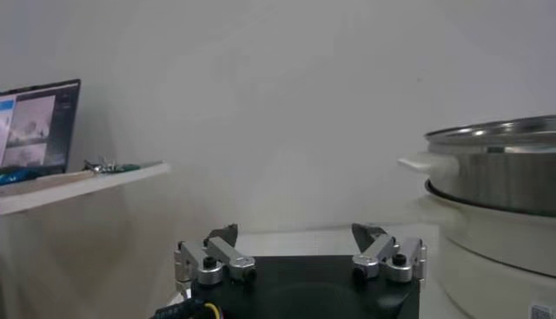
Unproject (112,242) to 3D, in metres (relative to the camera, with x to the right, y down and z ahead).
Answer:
(-0.492, 0.234, 0.828)

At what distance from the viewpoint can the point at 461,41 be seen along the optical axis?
594 millimetres

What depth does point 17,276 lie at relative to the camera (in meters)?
0.915

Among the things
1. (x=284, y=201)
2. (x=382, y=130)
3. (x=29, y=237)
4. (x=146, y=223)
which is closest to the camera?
(x=382, y=130)

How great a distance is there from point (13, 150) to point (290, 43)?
736 mm

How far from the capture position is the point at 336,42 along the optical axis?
0.640 meters

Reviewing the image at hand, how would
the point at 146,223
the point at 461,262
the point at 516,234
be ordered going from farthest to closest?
the point at 146,223
the point at 461,262
the point at 516,234

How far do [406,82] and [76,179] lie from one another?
66.6cm

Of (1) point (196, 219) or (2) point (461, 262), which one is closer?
(2) point (461, 262)

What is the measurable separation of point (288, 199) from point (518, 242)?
49.3 cm

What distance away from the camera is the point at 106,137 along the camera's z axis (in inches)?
30.78

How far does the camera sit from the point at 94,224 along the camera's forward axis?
0.831 m

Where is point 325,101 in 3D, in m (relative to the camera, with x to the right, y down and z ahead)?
(0.104, -0.140, 0.664)

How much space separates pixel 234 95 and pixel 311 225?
0.375 meters

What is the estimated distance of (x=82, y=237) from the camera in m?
0.845

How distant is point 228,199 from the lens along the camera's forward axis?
0.745 meters

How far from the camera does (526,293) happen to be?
27.0 cm

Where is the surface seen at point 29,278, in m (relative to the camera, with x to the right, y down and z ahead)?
(-0.804, 0.374, 0.907)

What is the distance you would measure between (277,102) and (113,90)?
0.449 meters

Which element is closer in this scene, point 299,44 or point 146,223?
point 299,44

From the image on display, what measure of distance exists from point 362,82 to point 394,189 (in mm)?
258

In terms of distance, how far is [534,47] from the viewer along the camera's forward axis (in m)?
0.572

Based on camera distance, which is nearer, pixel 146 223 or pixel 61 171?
pixel 61 171
